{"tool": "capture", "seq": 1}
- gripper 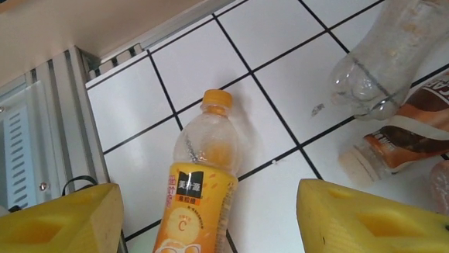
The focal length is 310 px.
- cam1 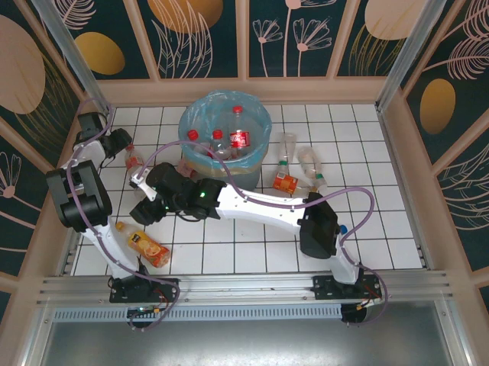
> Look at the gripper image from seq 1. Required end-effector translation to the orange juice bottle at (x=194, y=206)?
That's 0.8 cm left, 12.3 cm down and 10.7 cm forward.
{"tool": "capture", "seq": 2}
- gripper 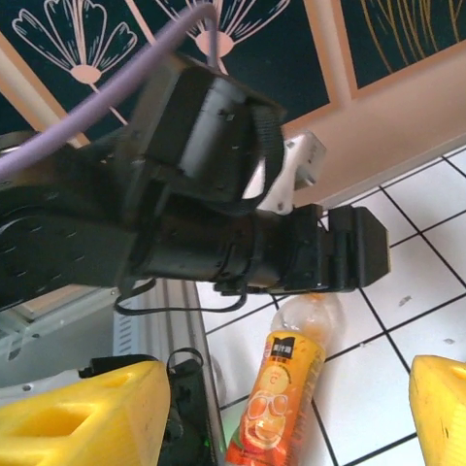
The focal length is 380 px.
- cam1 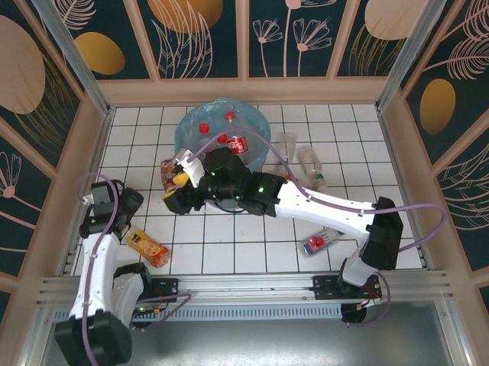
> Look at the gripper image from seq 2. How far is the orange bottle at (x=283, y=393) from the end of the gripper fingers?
It measures 27.0 cm.
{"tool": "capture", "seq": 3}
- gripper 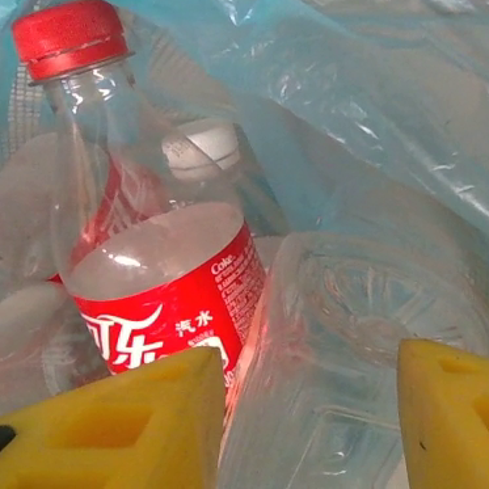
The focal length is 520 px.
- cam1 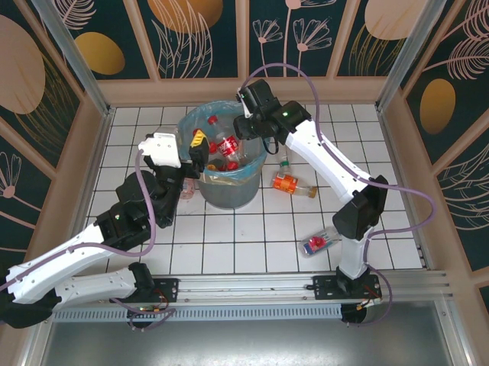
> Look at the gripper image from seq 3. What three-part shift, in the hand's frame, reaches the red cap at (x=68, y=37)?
About 6.4 cm left, 4.4 cm up and 7.5 cm forward.
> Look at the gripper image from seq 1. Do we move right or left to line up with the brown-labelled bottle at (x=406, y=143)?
That's right.
